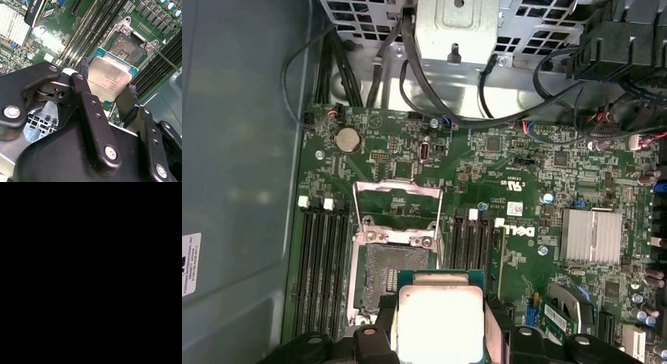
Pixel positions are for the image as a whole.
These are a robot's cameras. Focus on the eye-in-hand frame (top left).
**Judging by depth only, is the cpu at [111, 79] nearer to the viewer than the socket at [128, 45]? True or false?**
true

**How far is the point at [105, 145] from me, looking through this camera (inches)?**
2.5 inches

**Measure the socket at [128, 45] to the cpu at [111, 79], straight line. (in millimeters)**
105 millimeters

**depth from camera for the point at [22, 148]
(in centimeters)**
6.2 centimeters

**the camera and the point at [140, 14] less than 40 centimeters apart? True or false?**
true

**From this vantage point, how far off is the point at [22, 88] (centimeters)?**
7.6 centimeters

